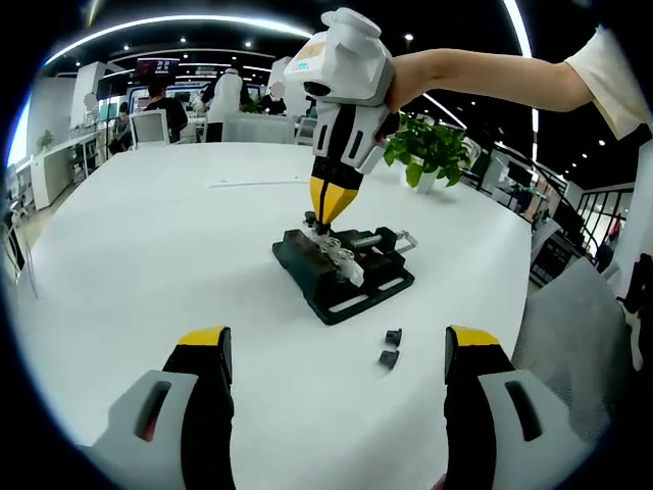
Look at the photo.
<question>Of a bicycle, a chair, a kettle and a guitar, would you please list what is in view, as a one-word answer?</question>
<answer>Chair</answer>
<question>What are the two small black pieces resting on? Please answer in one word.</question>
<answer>Table</answer>
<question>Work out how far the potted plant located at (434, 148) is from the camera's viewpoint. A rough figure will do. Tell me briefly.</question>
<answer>Approximately 69 cm.</answer>
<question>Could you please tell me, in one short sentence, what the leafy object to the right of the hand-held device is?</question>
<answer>It is a green plant in a white pot.</answer>
